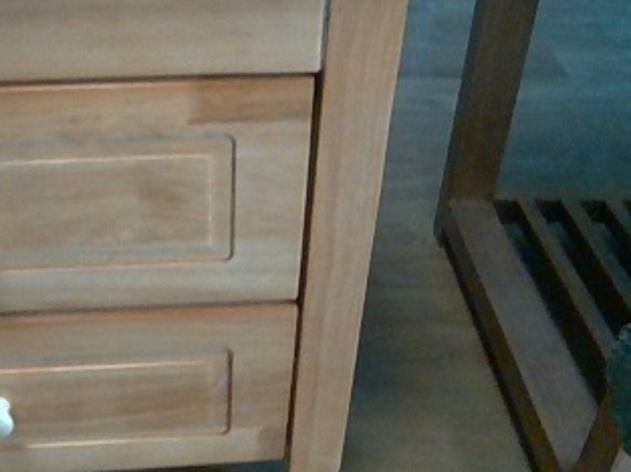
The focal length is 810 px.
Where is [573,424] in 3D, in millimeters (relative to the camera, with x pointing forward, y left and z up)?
(670, -196, -144)

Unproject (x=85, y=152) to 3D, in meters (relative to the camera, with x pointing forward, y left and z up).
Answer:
(0.384, 0.113, 0.041)

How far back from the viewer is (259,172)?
41.1cm

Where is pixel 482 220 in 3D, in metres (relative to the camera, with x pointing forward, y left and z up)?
(0.857, -0.168, 0.017)

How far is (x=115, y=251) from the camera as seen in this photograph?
425 mm

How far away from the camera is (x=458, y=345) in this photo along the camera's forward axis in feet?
2.569

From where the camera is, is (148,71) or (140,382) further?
(140,382)

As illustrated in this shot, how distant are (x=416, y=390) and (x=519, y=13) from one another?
34.9 cm

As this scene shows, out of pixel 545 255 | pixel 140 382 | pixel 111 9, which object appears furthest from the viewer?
pixel 545 255

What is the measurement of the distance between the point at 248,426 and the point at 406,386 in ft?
0.765

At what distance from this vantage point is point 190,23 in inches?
13.79

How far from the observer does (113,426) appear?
0.516 metres

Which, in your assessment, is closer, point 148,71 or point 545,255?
point 148,71

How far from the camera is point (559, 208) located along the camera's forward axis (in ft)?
2.904

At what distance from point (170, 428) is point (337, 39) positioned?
28.7 cm

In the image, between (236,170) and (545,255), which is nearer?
(236,170)

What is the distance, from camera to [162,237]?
1.394ft

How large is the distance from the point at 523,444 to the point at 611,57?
30.60 inches

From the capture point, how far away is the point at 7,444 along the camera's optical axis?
0.510 metres

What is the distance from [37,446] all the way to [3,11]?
0.305 metres

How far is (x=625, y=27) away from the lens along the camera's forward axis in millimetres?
1366

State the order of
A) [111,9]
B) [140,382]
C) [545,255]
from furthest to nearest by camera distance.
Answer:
[545,255] → [140,382] → [111,9]

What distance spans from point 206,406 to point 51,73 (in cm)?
25.1
